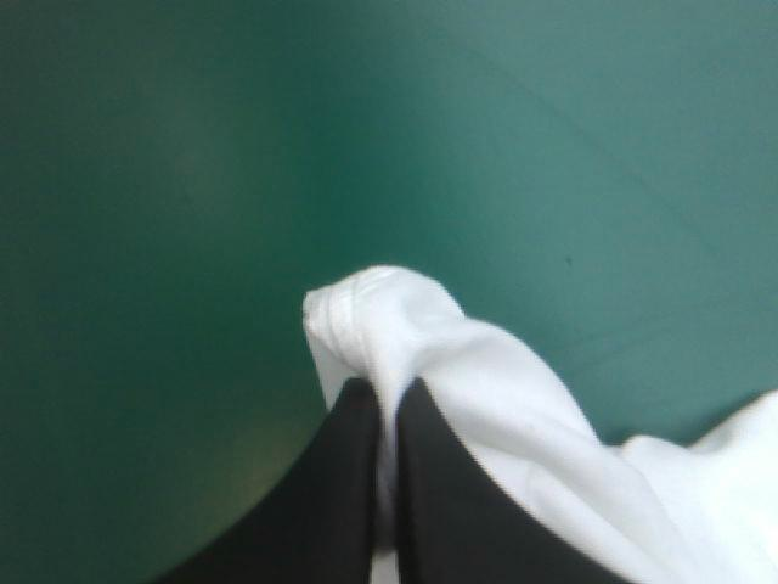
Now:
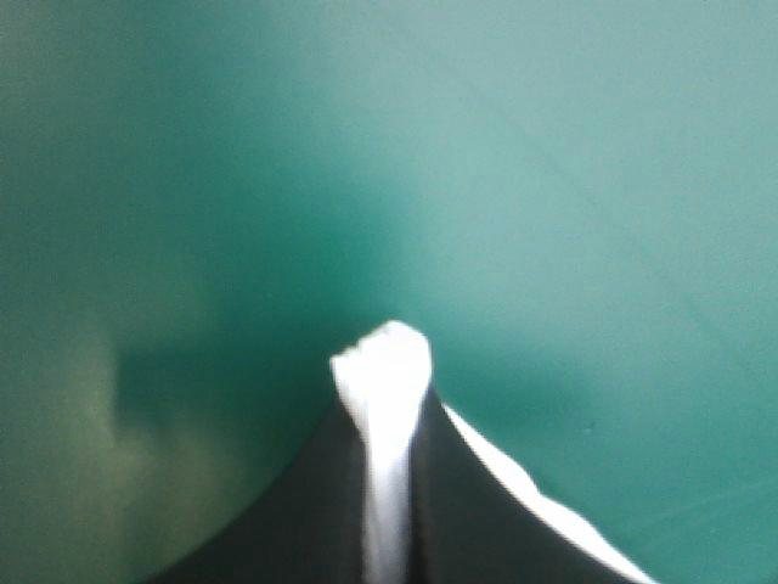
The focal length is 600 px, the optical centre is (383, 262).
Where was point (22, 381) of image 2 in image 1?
[224, 226]
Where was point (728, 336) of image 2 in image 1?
[667, 189]
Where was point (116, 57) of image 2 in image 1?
[284, 51]
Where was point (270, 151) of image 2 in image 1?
[362, 92]
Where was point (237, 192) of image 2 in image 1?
[343, 116]
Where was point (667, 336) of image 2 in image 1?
[621, 191]
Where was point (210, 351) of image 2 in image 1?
[325, 207]
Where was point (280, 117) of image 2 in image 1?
[368, 73]
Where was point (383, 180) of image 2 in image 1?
[427, 104]
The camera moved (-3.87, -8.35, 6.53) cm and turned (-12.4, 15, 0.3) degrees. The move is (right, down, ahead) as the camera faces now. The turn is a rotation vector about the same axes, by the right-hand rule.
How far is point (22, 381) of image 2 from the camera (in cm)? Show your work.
Same point in image 1: (224, 226)
Lens distortion: small
Without the rotation = (224, 226) rotated by (12.4, -15, -0.3) degrees = (27, 80)
Disparity in y = 80 - 381 = -301 px
Pixels from centre = 80 - 262 = -182 px
Depth = (focal length * move down - pixels from centre * move ahead) / disparity = (600 * (-8.35) - (-182) * 6.53) / (-301) = (-5010 - (-1188.46)) / (-301) = -3821.54 / (-301) = 12.7 cm
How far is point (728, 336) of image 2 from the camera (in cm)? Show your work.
Same point in image 1: (667, 189)
Lens distortion: small
Without the rotation = (667, 189) rotated by (12.4, -15, -0.3) degrees = (500, 62)
Disparity in y = 62 - 336 = -274 px
Pixels from centre = 62 - 262 = -200 px
Depth = (focal length * move down - pixels from centre * move ahead) / disparity = (600 * (-8.35) - (-200) * 6.53) / (-274) = (-5010 - (-1306)) / (-274) = -3704 / (-274) = 13.5 cm
